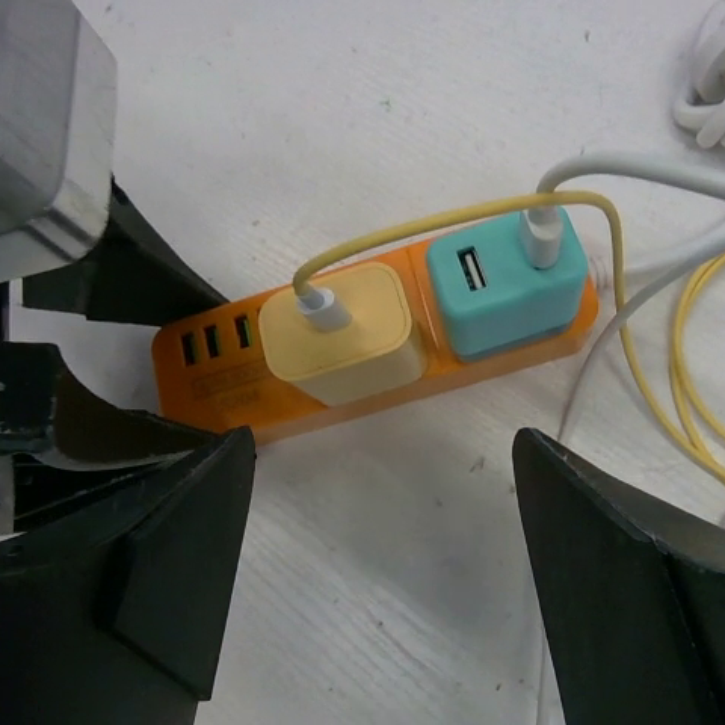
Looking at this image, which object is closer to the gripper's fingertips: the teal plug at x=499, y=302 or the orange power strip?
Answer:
teal plug
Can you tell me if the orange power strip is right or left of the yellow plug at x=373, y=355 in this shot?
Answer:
left
